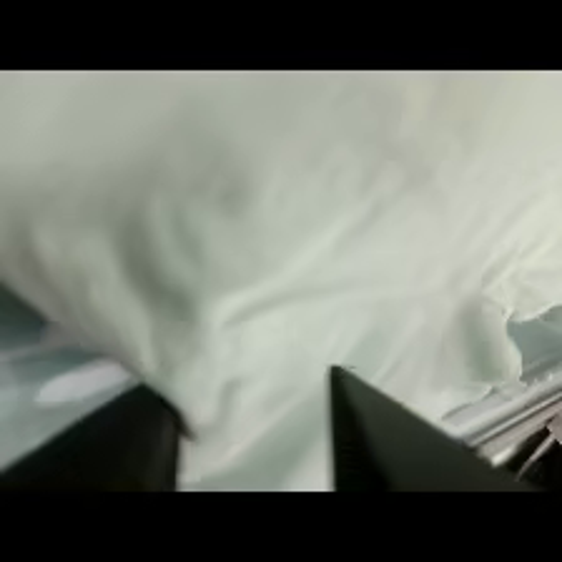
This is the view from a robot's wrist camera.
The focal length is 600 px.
At what distance from the camera does the spot at (523, 422) appear?
[1] 69.9 centimetres
[2] 45.8 centimetres
[2] 45.8 centimetres
At what distance from the camera does the spot at (550, 390) appear?
[1] 44.6 centimetres
[2] 6.3 centimetres
[3] 23.3 centimetres
[4] 12.2 centimetres
[1] 44.6 centimetres
At what distance from the camera does the spot at (540, 390) appear?
[1] 20.0 centimetres
[2] 43.2 centimetres
[3] 9.3 centimetres
[4] 93.1 centimetres
[2] 43.2 centimetres
I need the actual distance from the spot at (550, 390) to the spot at (540, 390), not the on-screen one.
[1] 2.0 centimetres
[2] 4.2 centimetres
[1] 2.0 centimetres
